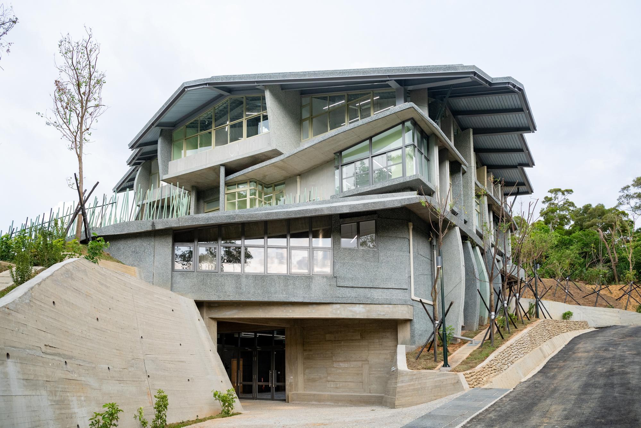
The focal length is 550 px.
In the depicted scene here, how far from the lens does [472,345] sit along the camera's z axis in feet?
66.5

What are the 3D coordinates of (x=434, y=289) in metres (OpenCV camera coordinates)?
(3.93, 2.59, 18.97)

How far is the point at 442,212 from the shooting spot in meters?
20.2

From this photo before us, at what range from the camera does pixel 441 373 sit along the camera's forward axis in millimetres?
15539

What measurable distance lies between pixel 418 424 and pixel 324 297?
852cm

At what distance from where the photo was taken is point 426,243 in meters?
22.5

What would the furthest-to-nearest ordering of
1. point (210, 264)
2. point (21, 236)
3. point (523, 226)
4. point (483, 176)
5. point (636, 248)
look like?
point (636, 248) → point (483, 176) → point (523, 226) → point (210, 264) → point (21, 236)

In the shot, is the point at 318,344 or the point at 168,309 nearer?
the point at 168,309

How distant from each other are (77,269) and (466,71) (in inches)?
650

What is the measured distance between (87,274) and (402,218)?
1240 cm

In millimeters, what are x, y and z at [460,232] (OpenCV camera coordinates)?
(6252, 814, 24484)

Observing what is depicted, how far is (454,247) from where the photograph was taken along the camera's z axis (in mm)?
22781

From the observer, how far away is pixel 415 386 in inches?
624

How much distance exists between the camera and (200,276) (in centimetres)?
1953

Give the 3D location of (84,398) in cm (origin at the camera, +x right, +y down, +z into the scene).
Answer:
(-425, 332, 990)

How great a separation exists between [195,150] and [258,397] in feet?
40.8

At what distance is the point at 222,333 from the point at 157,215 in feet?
25.0

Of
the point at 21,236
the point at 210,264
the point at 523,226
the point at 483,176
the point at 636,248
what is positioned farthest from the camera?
the point at 636,248

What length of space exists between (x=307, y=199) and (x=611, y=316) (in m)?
20.9

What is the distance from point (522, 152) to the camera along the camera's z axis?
32.0 meters

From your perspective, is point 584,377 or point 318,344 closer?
point 584,377

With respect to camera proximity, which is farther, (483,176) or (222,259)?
(483,176)

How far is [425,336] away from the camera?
21219 mm
